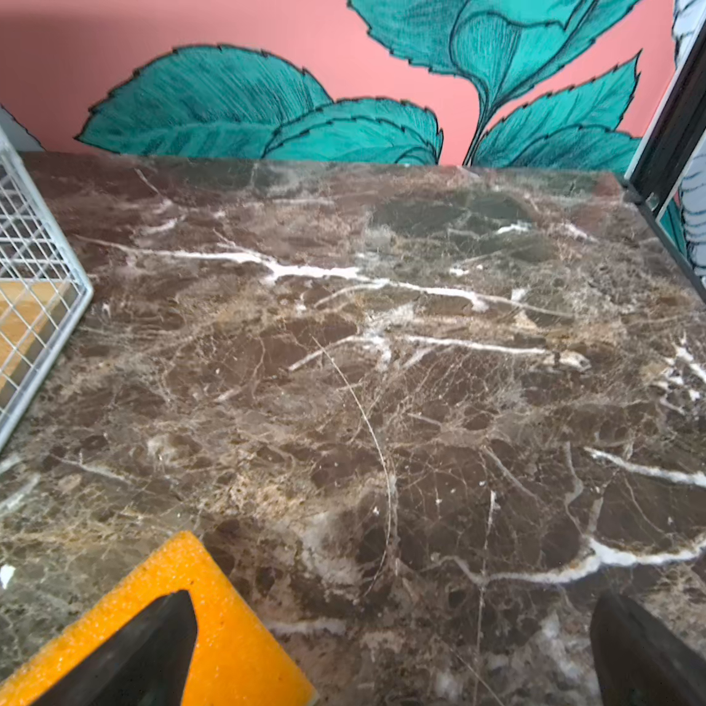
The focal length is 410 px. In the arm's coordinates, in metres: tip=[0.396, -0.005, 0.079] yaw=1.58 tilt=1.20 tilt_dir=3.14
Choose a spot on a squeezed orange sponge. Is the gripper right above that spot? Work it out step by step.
Squeezed orange sponge: pixel (248, 693)
Spot straight below the gripper: (377, 673)
Offset right in the picture ≈ -0.039 m
Offset up in the picture ≈ -0.008 m
Picture right, in the arm's axes = (cos(yaw), sin(yaw)) = (cos(1.58), sin(1.58)) = (-0.009, 1.000)
Picture up, in the arm's axes = (-sin(yaw), cos(yaw)) = (-1.000, -0.009)
Move = offset right × picture right + offset up × picture up = -0.039 × (-0.009, 1.000) + (-0.008) × (-1.000, -0.009) = (0.008, -0.039) m
New position = tip + move = (0.396, -0.005) + (0.008, -0.039) = (0.404, -0.044) m
Distance to move = √(0.008² + (-0.039)²) = 0.040 m
Lined up (within 0.02 m)? 0.040 ≥ 0.02, so no
